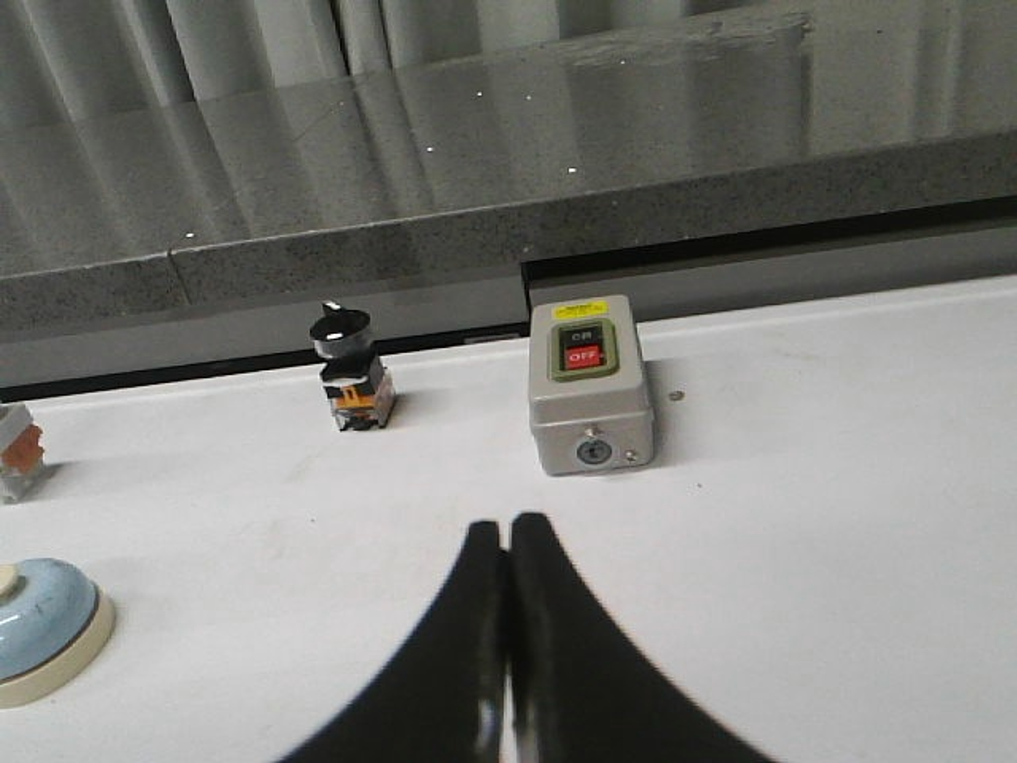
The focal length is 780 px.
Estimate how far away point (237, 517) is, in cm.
41.4
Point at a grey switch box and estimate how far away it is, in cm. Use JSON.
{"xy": [591, 412], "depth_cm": 37.1}
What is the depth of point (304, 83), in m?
1.043
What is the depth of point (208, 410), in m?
0.516
